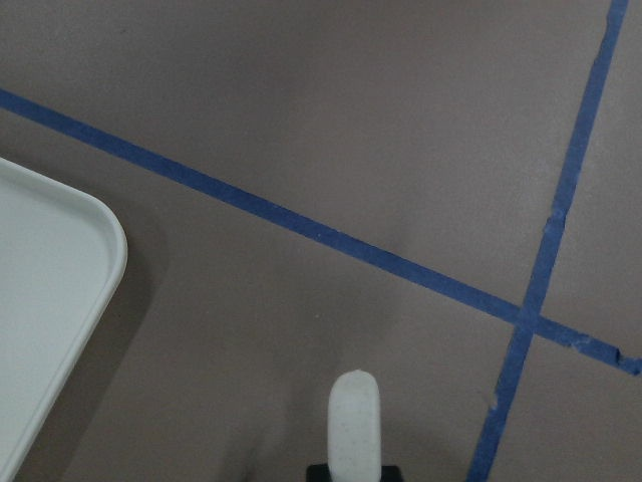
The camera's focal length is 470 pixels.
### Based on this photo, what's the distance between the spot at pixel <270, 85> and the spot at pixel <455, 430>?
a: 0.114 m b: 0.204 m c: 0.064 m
b

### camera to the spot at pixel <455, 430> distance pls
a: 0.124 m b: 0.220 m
b

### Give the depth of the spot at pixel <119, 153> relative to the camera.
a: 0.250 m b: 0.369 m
a

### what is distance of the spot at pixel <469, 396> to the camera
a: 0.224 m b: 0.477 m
a

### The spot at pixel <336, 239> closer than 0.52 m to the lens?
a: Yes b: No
a

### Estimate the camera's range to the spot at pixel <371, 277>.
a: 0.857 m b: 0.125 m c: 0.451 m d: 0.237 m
d

